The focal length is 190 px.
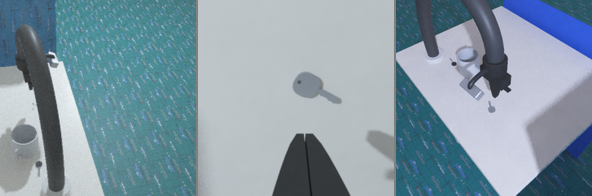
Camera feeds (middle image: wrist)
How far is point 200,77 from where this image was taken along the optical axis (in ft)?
0.604

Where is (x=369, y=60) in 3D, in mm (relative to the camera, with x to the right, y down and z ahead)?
(70, -35, 178)

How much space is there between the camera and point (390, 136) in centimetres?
21.6

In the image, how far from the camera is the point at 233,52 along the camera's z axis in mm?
173

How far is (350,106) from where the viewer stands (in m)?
0.199

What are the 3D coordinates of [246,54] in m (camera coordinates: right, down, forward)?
(-0.047, -0.041, 0.174)

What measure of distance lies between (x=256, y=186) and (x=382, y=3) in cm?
25.0

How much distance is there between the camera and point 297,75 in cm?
18.2

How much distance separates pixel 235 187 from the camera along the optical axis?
0.251 metres

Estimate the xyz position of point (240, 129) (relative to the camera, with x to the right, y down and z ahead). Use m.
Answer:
(-0.061, 0.035, 0.211)

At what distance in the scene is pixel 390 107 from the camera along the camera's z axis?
19.9 centimetres

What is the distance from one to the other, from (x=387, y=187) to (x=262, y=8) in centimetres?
26.1

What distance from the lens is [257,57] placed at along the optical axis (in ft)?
0.577

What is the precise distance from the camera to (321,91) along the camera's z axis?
188 millimetres
